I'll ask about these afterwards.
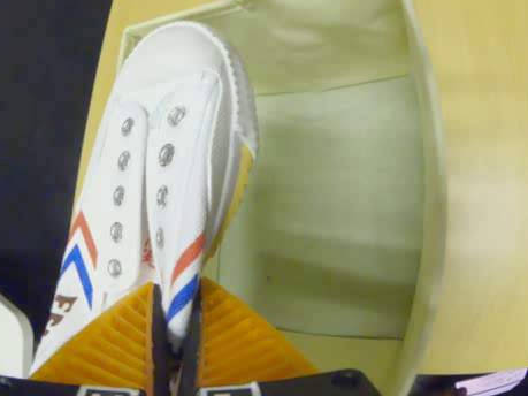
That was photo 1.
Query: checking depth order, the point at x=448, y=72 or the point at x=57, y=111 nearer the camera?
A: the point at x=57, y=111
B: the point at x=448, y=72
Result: B
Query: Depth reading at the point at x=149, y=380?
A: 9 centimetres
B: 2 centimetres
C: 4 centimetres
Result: A
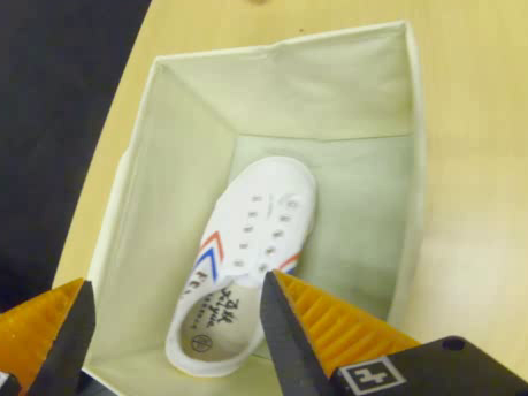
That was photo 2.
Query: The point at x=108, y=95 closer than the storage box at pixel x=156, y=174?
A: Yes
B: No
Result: B
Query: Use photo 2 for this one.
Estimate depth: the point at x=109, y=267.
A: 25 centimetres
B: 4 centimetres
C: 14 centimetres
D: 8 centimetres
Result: A
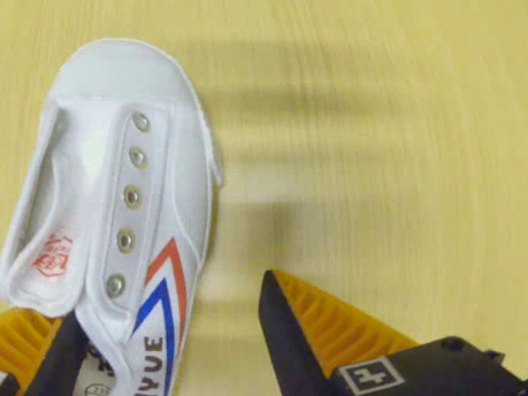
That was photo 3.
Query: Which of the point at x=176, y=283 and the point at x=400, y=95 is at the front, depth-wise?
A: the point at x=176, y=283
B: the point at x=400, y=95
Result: A
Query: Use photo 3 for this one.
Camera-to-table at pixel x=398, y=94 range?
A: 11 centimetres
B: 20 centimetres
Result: B
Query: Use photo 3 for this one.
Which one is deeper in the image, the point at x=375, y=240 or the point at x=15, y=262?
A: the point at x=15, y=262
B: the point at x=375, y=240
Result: B
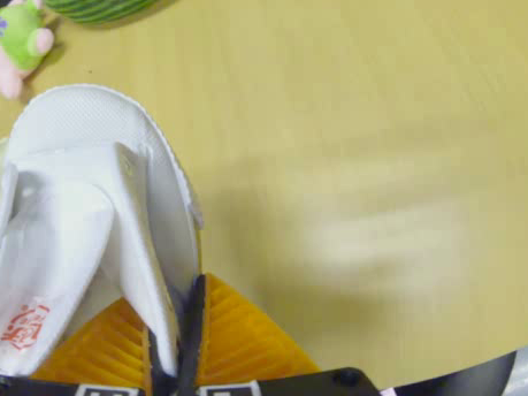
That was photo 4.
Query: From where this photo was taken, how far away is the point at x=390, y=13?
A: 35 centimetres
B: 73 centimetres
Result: A
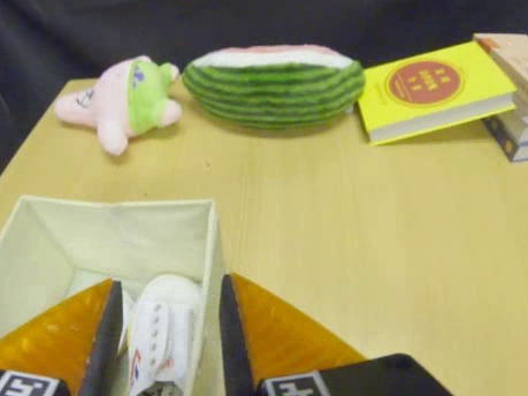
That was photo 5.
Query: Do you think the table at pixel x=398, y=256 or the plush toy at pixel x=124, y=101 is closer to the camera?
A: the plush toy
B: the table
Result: B
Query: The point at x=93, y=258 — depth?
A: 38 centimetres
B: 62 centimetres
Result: A
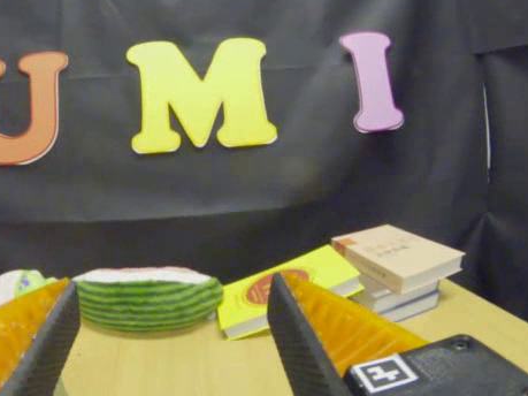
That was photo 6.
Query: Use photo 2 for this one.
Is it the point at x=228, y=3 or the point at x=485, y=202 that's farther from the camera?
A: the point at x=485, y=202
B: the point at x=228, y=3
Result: B
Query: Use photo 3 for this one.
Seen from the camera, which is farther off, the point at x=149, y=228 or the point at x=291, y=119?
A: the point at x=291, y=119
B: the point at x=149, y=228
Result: A
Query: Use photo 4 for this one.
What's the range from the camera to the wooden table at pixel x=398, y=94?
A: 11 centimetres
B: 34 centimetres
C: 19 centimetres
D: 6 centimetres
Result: B
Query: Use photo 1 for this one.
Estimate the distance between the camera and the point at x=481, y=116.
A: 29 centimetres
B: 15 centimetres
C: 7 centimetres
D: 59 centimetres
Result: A
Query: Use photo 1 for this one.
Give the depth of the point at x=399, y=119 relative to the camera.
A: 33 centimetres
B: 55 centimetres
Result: A
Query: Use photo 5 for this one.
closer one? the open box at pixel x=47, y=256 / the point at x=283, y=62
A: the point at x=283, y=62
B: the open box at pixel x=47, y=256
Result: B
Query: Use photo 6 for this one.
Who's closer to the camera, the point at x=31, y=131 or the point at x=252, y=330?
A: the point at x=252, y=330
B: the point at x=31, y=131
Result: A
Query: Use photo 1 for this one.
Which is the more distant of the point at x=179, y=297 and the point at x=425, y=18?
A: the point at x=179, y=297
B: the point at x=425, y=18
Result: B
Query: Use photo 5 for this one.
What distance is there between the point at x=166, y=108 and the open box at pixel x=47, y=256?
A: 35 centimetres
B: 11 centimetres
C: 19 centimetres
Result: A
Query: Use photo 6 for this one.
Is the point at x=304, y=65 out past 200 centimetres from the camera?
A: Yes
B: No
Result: B
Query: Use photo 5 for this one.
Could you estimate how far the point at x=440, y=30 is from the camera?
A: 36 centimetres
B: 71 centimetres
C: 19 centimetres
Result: B
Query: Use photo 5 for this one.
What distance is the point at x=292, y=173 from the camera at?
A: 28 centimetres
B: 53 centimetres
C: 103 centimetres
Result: B
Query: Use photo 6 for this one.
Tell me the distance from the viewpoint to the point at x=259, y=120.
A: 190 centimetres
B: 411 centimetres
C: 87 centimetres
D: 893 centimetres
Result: C
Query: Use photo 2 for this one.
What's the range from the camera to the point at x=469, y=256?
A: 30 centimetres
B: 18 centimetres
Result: A
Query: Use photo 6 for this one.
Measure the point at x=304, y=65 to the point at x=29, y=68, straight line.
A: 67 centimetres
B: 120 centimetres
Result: A
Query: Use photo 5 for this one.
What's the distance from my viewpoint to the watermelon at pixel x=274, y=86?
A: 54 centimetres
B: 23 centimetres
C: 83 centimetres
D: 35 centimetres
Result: A
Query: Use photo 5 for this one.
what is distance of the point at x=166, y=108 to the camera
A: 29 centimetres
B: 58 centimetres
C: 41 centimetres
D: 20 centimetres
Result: B
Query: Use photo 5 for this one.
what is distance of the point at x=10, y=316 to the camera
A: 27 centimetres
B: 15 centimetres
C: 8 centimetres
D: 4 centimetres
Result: A
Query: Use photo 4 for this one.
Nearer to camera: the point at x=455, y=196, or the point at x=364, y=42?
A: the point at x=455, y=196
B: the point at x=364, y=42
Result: A
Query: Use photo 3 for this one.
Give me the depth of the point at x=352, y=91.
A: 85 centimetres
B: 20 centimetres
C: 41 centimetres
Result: B
